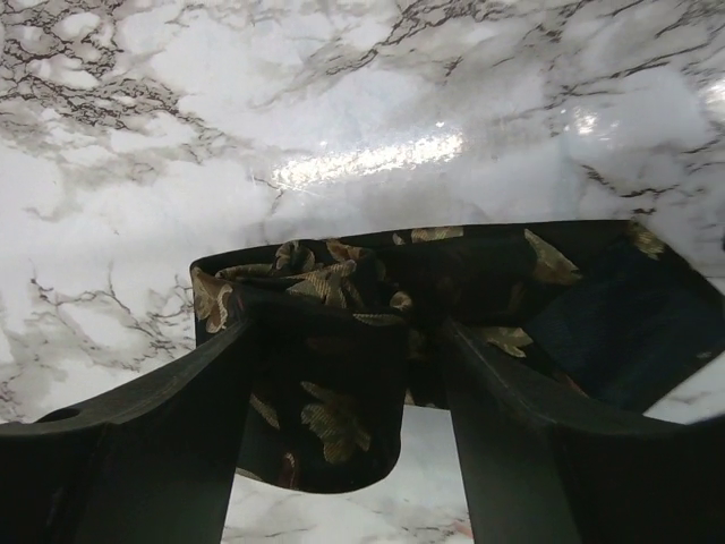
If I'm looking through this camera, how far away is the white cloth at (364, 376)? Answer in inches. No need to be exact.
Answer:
The camera can't see the white cloth from here.
which one closer to camera, the spot at (697, 297) or the spot at (614, 431)?
Answer:
Going with the spot at (614, 431).
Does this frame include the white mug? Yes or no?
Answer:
no
Determine whether the dark necktie at (341, 278) is located at a distance greater than 3 in from the camera. Yes or no?
Answer:
yes
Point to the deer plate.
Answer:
I don't see the deer plate anywhere in the frame.
